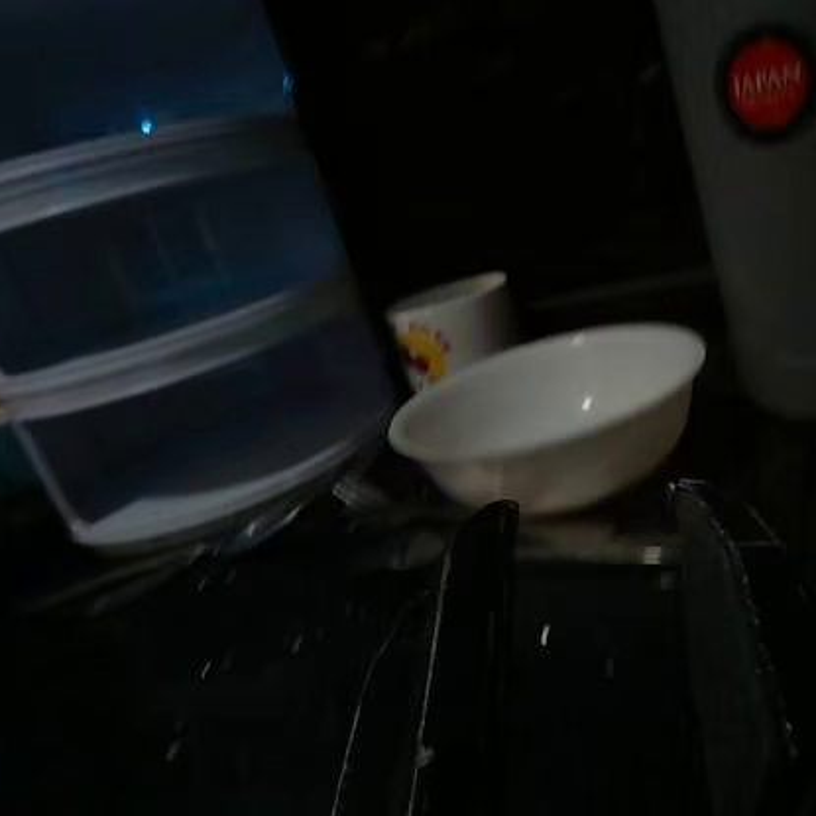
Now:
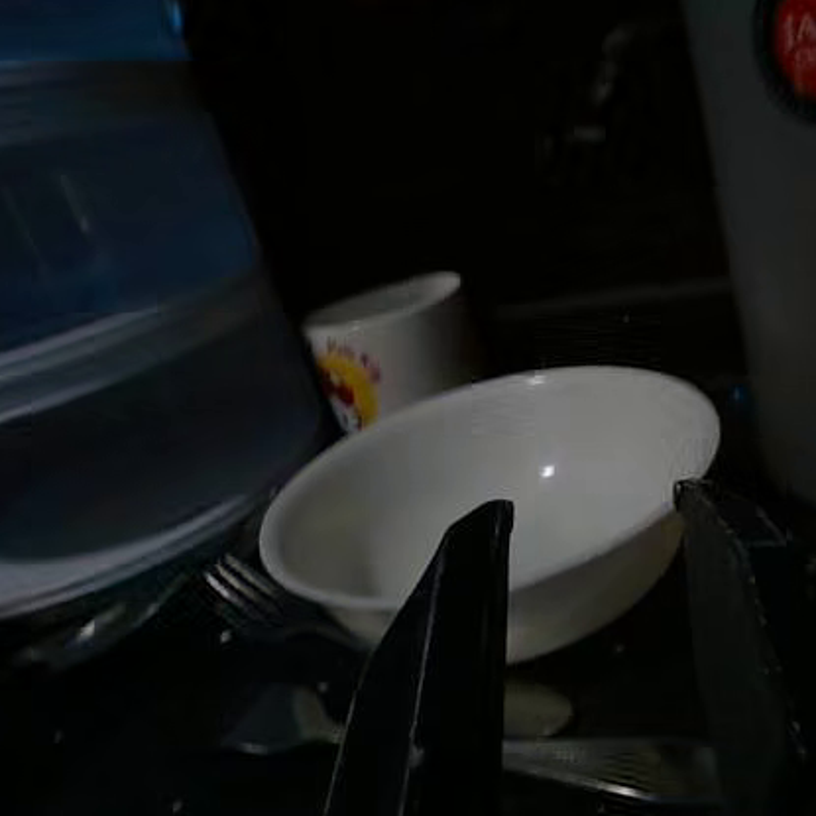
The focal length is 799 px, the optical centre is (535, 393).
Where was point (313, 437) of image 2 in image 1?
[393, 398]
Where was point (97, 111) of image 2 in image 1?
[245, 153]
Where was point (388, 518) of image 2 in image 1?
[466, 439]
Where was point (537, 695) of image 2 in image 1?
[585, 527]
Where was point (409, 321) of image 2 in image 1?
[469, 306]
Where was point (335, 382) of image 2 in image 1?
[413, 355]
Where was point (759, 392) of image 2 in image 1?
[734, 337]
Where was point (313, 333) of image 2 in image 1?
[395, 317]
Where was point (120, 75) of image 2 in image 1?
[260, 127]
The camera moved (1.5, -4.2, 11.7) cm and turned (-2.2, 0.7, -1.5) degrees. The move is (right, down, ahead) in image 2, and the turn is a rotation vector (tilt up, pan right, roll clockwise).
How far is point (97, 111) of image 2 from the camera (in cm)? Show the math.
In image 1: (245, 153)
Lens distortion: small
Corrected for the turn = (245, 153) rotated by (2.2, -0.7, 1.5) degrees = (237, 110)
Disparity in x = 237 − 97 = 140 px
Pixels from centre = 237 − 535 = -298 px
Depth = (focal length × move right − pixels from centre × move ahead) ÷ disparity = (799 × 1.5 − (-298) × 11.7) ÷ 140 = (1198.5 − (-3486.6)) ÷ 140 = 4685.1 ÷ 140 = 33.5 cm
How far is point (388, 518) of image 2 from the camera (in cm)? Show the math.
In image 1: (466, 439)
Lens distortion: small
Corrected for the turn = (466, 439) rotated by (2.2, -0.7, 1.5) degrees = (455, 406)
Disparity in y = 406 − 518 = -112 px
Pixels from centre = 406 − 393 = 13 px
Depth = (focal length × move down − pixels from centre × move ahead) ÷ disparity = (799 × (-4.2) − 13 × 11.7) ÷ (-112) = (-3355.8 − 152.1) ÷ (-112) = -3507.9 ÷ (-112) = 31.3 cm
